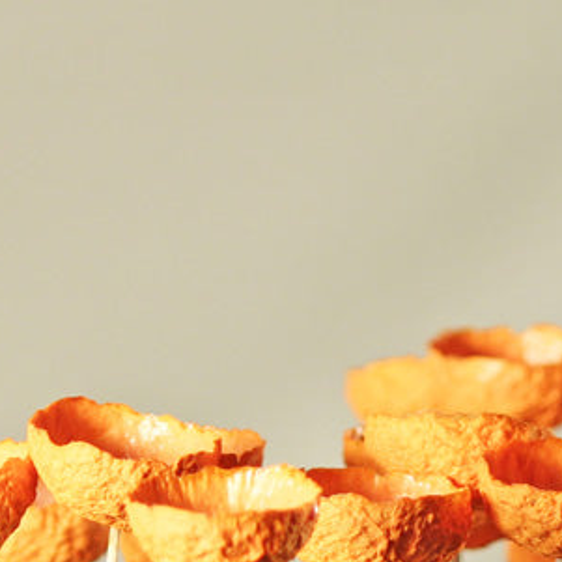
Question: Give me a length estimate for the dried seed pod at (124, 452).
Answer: 2.1 inches.

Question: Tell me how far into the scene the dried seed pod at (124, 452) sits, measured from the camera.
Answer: 32.2 inches.

